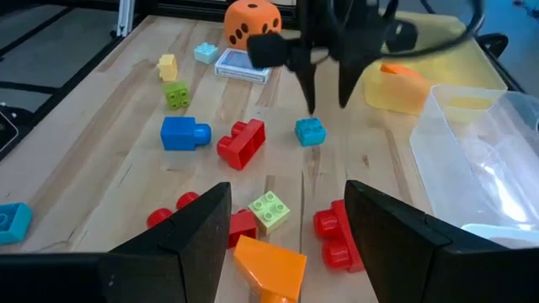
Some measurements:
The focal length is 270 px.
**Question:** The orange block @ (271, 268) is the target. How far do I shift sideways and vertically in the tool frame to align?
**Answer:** left 0.008m, then down 0.119m

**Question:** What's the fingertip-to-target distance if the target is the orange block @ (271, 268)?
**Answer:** roughly 0.146m

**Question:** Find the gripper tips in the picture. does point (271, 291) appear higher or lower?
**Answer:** lower

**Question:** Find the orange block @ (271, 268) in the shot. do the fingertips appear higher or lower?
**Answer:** higher

